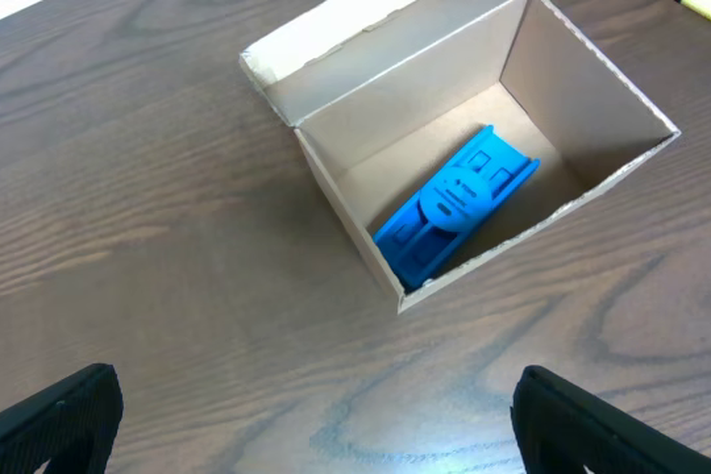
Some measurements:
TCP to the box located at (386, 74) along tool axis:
25.3 centimeters
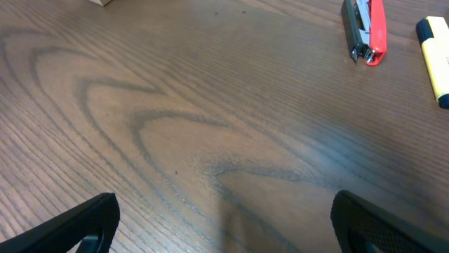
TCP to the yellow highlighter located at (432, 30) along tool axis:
19.0 centimeters
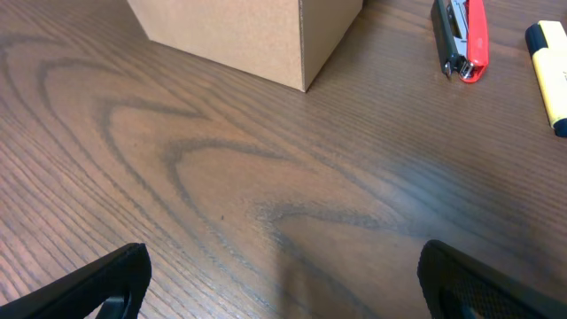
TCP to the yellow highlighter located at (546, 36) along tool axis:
19.1 centimeters
